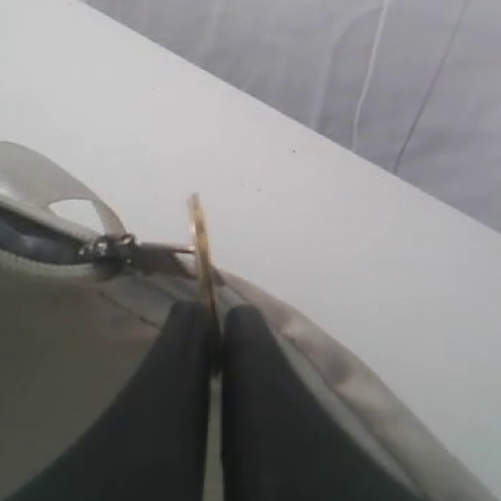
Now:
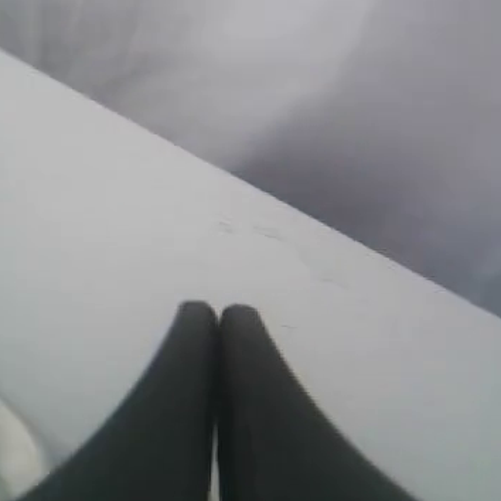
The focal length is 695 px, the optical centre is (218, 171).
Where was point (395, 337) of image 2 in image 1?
out of view
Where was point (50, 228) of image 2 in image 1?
[371, 305]
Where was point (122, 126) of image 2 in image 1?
[425, 204]
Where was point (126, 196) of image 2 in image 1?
[441, 277]
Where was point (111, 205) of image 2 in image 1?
[427, 286]
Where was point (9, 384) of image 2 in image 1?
hidden
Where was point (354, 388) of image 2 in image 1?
out of view
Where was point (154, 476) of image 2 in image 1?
on the gripper
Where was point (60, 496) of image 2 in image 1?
on the gripper
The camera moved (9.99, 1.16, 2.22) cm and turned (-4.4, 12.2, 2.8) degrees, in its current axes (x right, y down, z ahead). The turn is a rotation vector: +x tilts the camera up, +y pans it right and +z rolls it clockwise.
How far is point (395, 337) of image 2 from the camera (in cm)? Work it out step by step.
In image 1: out of view, so can't triangulate
Estimated depth ≈ 39.9 cm
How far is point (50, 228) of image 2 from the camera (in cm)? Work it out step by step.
In image 1: (371, 305)
Lens distortion: small
Without the rotation = (371, 305) rotated by (4.4, -12.2, -2.8) degrees = (225, 244)
Shift in x = 225 − 50 = 175 px
Pixels from centre = 225 − 218 = 7 px
Depth = (focal length × move right − pixels from centre × move ahead) / shift = (695 × 9.99 − 7 × 2.22) / 175 = (6943.05 − 15.54) / 175 = 6927.51 / 175 = 39.6 cm
